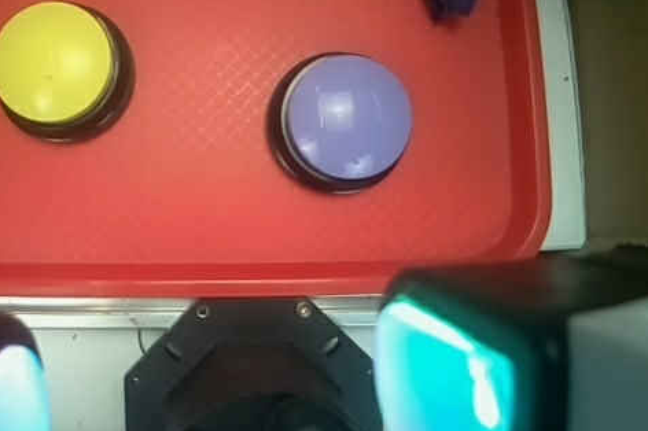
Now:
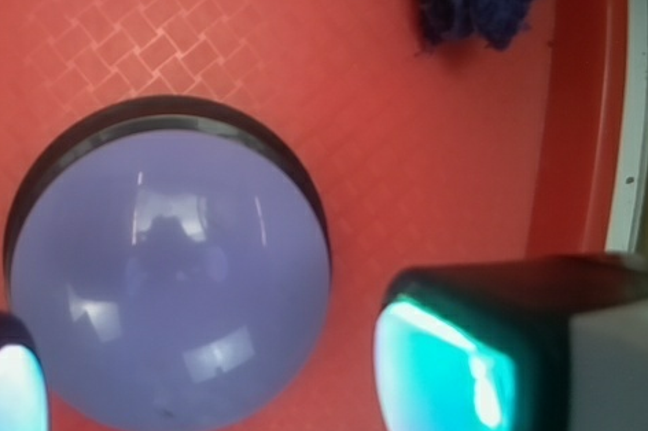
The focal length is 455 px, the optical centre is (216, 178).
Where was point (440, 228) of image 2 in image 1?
[458, 106]
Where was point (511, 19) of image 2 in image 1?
[468, 3]
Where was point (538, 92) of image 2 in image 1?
[496, 37]
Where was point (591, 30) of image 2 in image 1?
[515, 3]
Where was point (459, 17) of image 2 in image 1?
[445, 6]
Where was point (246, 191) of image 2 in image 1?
[370, 77]
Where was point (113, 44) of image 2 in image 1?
[299, 39]
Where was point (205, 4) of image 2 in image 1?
[335, 18]
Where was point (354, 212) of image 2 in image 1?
[415, 101]
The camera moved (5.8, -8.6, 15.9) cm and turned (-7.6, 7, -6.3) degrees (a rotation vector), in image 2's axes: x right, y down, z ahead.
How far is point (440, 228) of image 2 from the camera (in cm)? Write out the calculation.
In image 1: (458, 106)
Lens distortion: small
With the camera's turn undone = (458, 106) rotated by (7.6, -7, 6.3) degrees = (405, 72)
Parallax in y = 72 − 228 = -156 px
Pixels from centre = 72 − 178 = -106 px
Depth = (focal length × move down − pixels from centre × move ahead) ÷ parallax = (455 × (-8.6) − (-106) × 15.9) ÷ (-156) = (-3913 − (-1685.4)) ÷ (-156) = -2227.6 ÷ (-156) = 14.3 cm
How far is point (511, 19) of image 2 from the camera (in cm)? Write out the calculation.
In image 1: (468, 3)
Lens distortion: too large to triangulate
Depth by eye ≈ 11.5 cm
